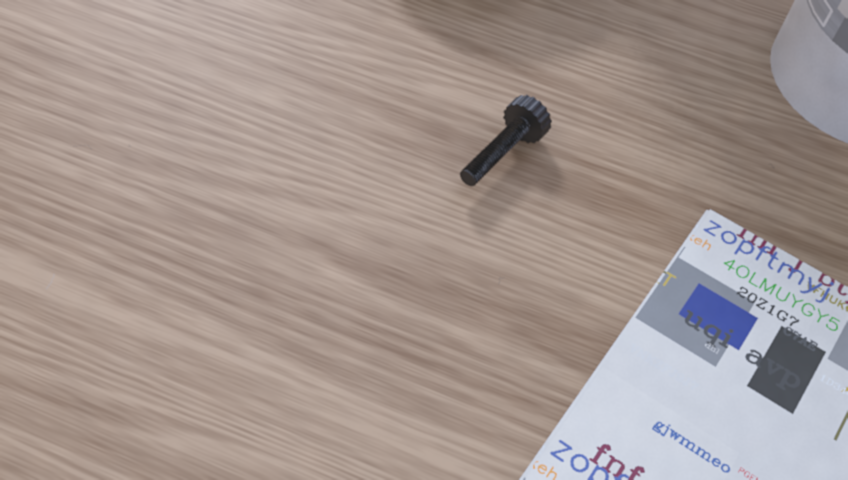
* **estimated depth of the point at column 744, row 217 (centimeters):** 40.2
* **the bolt at column 518, row 128 camera range (centimeters):** 40.2
* **distance between the point at column 172, row 230 and the bolt at column 518, row 128 (centimeters):** 14.0
* **camera-to-point at column 681, row 285 distance (centimeters):** 36.1
* **range to the point at column 650, row 444 (centimeters):** 32.4
* **the point at column 779, row 461 depth from viewpoint (centimeters):** 32.4
* **camera-to-point at column 172, row 230 distance (centimeters):** 37.4
